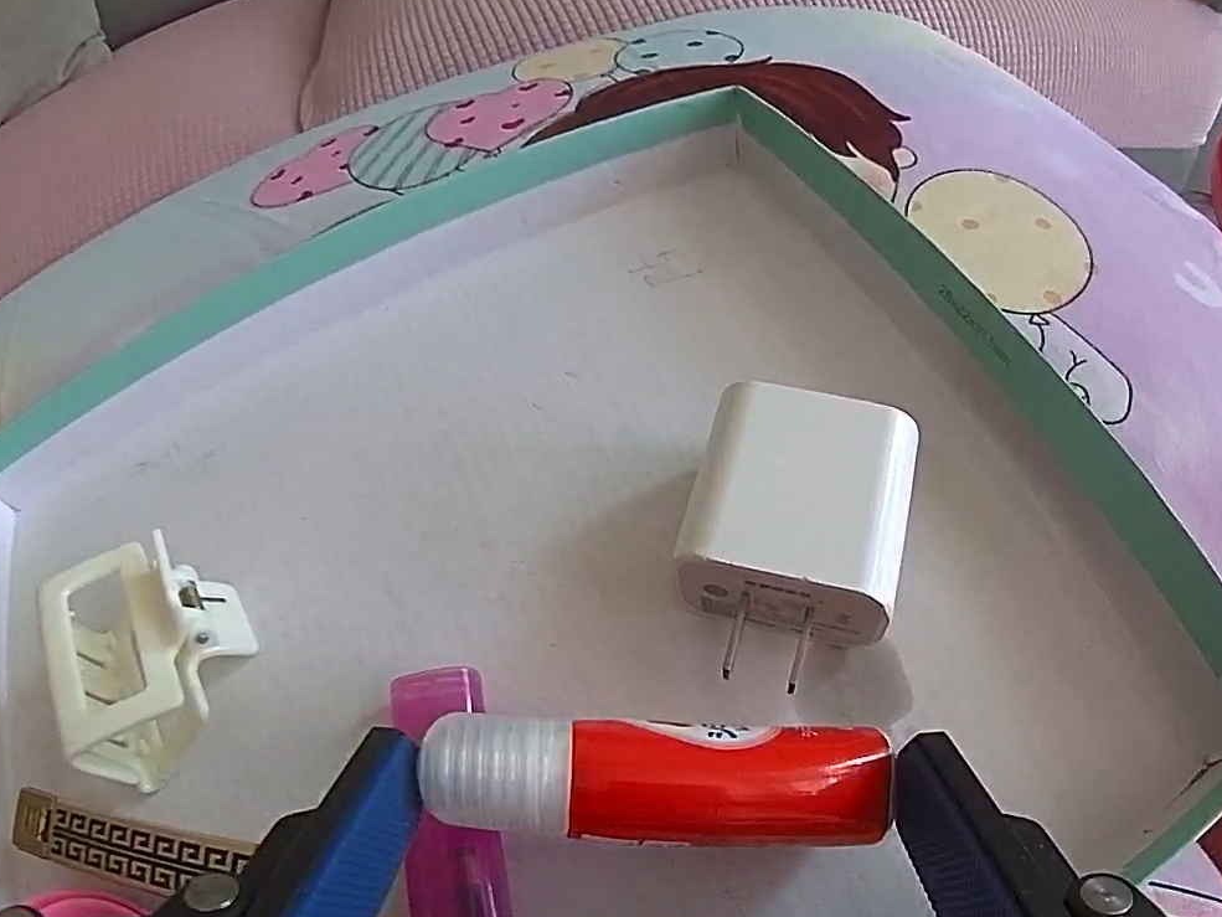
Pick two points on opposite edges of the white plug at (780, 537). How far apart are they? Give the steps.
Actual size: about 4.0 cm
Edges: (684, 519), (901, 561)
Size in the image = sqrt((901 - 684)^2 + (561 - 519)^2) = 221 px
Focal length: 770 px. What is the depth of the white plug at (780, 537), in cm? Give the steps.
Depth = focal length * actual size / size in the image = 770 * 4.0 / 221 = 13.9 cm
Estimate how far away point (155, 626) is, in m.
0.144
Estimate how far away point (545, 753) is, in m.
0.110
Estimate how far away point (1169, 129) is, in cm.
51.3
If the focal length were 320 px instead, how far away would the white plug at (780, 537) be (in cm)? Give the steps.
Depth = focal length * actual size / size in the image = 320 * 4.0 / 221 = 5.8 cm
